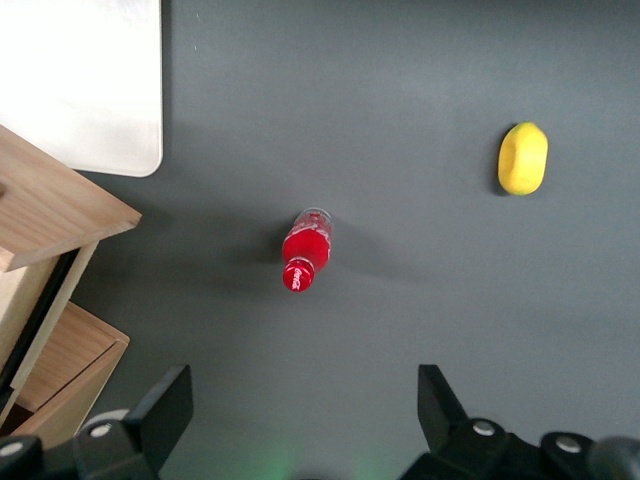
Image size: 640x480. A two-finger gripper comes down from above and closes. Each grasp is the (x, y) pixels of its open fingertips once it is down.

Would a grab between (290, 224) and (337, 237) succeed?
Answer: No

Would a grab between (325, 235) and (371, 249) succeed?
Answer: No

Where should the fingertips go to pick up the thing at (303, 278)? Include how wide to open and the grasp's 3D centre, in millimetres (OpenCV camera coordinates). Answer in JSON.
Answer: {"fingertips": [[280, 253], [325, 269]], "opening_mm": 46, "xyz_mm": [-21, 20, 379]}

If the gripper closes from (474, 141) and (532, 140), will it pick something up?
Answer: No

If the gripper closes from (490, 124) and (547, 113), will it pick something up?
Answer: No

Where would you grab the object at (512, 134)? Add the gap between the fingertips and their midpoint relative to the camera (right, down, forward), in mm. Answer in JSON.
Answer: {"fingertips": [[491, 164], [547, 157]], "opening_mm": 68, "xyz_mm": [241, -98, 474]}

